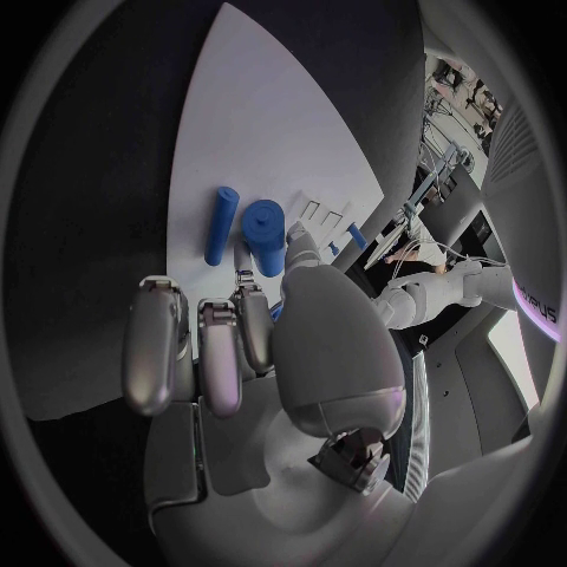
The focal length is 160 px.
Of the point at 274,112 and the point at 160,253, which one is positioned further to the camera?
the point at 160,253

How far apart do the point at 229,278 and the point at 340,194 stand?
16.3 cm

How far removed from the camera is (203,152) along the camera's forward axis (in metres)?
0.07

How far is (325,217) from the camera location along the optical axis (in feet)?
0.55

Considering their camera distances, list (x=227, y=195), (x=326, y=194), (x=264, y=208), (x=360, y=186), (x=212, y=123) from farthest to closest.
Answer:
(x=360, y=186)
(x=326, y=194)
(x=264, y=208)
(x=227, y=195)
(x=212, y=123)

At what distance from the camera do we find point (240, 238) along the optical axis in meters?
0.14

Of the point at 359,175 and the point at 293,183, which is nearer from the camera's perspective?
the point at 293,183

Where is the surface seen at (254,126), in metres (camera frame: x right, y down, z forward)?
(-0.014, -0.072, 0.075)

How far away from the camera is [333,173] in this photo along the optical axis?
147mm

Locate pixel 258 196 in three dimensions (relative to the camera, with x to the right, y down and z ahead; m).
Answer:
(-0.016, -0.054, 0.116)

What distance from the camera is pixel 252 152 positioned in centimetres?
8.7

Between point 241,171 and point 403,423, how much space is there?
2230mm

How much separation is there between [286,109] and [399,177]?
37.8 centimetres

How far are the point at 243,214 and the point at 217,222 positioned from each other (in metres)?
0.03

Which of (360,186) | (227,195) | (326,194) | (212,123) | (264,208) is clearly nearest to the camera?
(212,123)

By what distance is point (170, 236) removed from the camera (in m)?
0.09

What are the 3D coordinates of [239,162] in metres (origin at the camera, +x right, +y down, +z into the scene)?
(-0.025, -0.060, 0.086)

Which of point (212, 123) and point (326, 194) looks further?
point (326, 194)

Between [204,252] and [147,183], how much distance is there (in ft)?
0.18

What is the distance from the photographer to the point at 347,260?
1.826ft

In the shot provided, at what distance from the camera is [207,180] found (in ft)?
0.27

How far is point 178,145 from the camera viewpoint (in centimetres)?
5.8

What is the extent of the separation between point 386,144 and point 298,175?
170 millimetres
